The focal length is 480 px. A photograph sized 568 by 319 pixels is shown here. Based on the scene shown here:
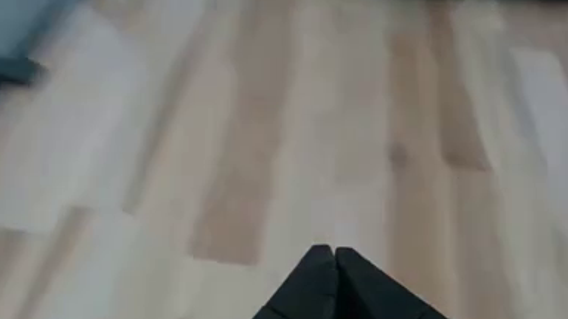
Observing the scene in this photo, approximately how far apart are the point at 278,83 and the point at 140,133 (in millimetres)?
126

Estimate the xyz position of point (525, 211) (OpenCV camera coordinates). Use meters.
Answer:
(0.178, 0.039, 0.347)

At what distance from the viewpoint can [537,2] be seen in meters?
0.556

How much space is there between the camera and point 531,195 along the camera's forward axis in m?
0.357

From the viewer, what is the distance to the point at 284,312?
2.79 inches

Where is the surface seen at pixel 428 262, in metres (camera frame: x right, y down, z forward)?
(0.095, 0.068, 0.311)

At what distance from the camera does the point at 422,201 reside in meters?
0.346

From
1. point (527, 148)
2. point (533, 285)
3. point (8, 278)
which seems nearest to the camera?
point (8, 278)

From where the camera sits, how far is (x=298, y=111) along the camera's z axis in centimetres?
40.1

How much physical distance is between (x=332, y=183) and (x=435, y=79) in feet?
0.555

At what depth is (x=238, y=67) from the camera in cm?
43.5

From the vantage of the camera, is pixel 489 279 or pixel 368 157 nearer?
pixel 489 279

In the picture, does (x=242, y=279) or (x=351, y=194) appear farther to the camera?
(x=351, y=194)

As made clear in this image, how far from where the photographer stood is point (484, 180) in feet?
1.196

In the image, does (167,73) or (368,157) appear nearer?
(368,157)

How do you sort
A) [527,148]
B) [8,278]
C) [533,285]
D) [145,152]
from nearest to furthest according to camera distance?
[8,278], [533,285], [145,152], [527,148]

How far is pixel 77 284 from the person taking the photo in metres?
0.282

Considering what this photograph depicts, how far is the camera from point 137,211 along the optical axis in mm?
321

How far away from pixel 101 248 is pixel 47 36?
0.799 ft

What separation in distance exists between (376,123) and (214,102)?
0.445 ft

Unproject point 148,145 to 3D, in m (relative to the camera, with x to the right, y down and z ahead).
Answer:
(-0.102, -0.010, 0.363)

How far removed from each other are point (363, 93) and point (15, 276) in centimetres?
29.8

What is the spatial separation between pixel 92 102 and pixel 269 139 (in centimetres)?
14.6
